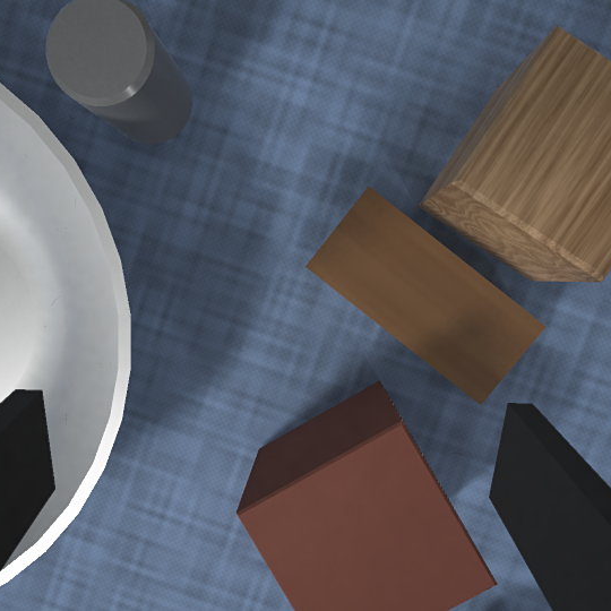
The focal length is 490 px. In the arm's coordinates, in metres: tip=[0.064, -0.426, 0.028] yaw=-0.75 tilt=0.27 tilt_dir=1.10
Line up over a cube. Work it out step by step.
Cube: at (359, 516)
Spot straight below the gripper: (295, 376)
Error right in the picture ≈ 0.018 m
Error up in the picture ≈ -0.022 m
Picture right, in the arm's axes = (cos(yaw), sin(yaw)) = (cos(-0.75), sin(-0.75)) = (0.732, -0.682)
Picture up, in the arm's axes = (-sin(yaw), cos(yaw)) = (0.682, 0.732)
Move = error right · picture right + error up · picture up = 0.018 · (0.732, -0.682) + (-0.022) · (0.682, 0.732) = (-0.002, -0.028) m
Target = tip + move = (0.064, -0.426) + (-0.002, -0.028) = (0.062, -0.454) m
Length of the move = √((-0.002)² + (-0.028)²) = 0.028 m
Lined up to begin with (within 0.02 m)? 0.028 ≥ 0.02, so no
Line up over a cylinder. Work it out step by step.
Cylinder: at (119, 69)
Spot straight below the gripper: (295, 376)
Error right in the picture ≈ -0.042 m
Error up in the picture ≈ 0.077 m
Picture right, in the arm's axes = (cos(yaw), sin(yaw)) = (cos(-0.75), sin(-0.75)) = (0.732, -0.682)
Picture up, in the arm's axes = (-sin(yaw), cos(yaw)) = (0.682, 0.732)
Move = error right · picture right + error up · picture up = -0.042 · (0.732, -0.682) + 0.077 · (0.682, 0.732) = (0.022, 0.085) m
Target = tip + move = (0.064, -0.426) + (0.022, 0.085) = (0.086, -0.341) m
Length of the move = √(0.022² + 0.085²) = 0.088 m
Lined up to begin with (within 0.02 m)? 0.088 ≥ 0.02, so no
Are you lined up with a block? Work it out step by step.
Block: at (424, 295)
Spot straight below the gripper: (295, 376)
Error right in the picture ≈ 0.036 m
Error up in the picture ≈ 0.028 m
Picture right, in the arm's axes = (cos(yaw), sin(yaw)) = (cos(-0.75), sin(-0.75)) = (0.732, -0.682)
Picture up, in the arm's axes = (-sin(yaw), cos(yaw)) = (0.682, 0.732)
Move = error right · picture right + error up · picture up = 0.036 · (0.732, -0.682) + 0.028 · (0.682, 0.732) = (0.045, -0.004) m
Target = tip + move = (0.064, -0.426) + (0.045, -0.004) = (0.109, -0.430) m
Length of the move = √(0.045² + (-0.004)²) = 0.045 m
Lined up (within 0.02 m)? 0.045 ≥ 0.02, so no
